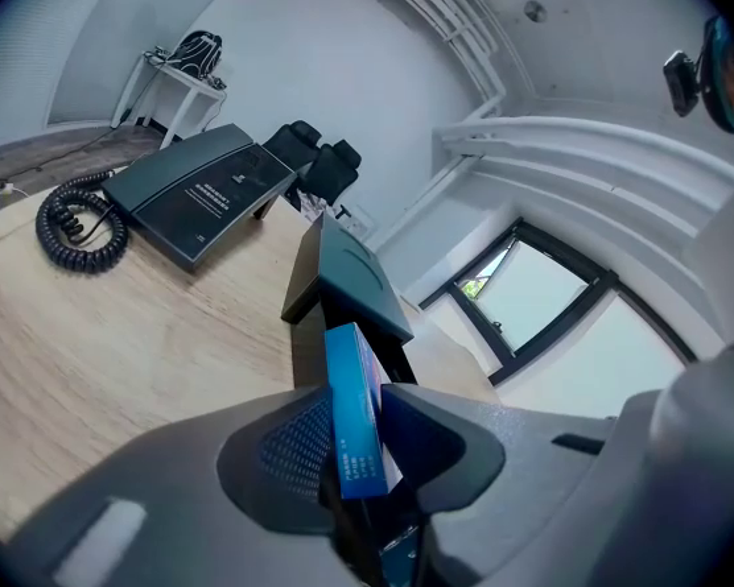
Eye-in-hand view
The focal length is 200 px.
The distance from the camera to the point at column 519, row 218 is 4.8 feet.
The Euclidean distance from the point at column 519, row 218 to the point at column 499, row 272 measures 1.7 feet.
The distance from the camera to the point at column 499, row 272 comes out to 5.5 feet.
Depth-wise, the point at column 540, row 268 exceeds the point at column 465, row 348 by 1.2 feet.
